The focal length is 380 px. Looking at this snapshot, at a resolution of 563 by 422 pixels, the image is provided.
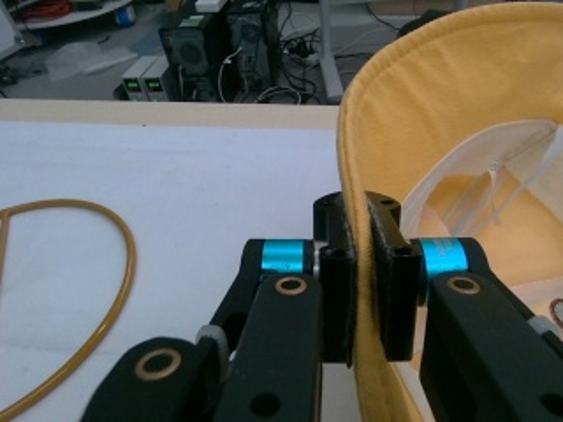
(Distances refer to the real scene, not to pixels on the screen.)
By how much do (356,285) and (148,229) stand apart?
204mm

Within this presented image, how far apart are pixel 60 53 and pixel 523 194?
261.6cm

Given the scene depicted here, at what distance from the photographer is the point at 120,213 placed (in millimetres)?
273

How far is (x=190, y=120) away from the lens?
0.376 meters

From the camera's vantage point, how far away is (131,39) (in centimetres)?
230.5

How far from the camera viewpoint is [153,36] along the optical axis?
2.319 m

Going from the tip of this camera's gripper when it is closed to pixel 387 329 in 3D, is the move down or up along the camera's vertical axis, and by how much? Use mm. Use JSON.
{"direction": "down", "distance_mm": 19}

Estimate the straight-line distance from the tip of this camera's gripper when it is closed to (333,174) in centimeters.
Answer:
17.0

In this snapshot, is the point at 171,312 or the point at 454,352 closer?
the point at 454,352

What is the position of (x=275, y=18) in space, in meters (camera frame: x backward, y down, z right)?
(-1.648, -0.831, -0.023)

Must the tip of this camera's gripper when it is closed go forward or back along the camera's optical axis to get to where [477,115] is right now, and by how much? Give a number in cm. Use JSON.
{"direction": "forward", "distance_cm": 4.7}

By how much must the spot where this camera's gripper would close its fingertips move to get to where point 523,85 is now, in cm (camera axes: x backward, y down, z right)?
(-4.5, -6.1, 8.6)

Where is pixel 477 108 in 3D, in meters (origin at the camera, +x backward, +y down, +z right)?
(-0.156, -0.044, 0.084)

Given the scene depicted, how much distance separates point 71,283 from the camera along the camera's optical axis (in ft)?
0.767

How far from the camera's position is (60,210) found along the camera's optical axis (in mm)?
283

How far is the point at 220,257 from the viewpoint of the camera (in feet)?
0.771

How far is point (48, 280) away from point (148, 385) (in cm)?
22.2

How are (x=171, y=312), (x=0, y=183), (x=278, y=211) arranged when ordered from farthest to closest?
(x=0, y=183) → (x=278, y=211) → (x=171, y=312)

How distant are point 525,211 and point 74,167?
1.052 ft

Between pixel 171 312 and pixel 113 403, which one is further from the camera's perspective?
pixel 171 312

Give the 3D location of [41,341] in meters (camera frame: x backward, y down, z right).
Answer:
(-0.208, 0.068, -0.124)

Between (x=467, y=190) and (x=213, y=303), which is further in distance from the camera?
(x=213, y=303)

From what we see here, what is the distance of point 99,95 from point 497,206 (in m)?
1.979

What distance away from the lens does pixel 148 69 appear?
1.631m

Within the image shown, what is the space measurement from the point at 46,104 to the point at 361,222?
45.6 cm

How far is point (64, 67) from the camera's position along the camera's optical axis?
209.9cm

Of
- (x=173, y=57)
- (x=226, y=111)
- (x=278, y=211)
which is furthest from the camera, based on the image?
(x=173, y=57)
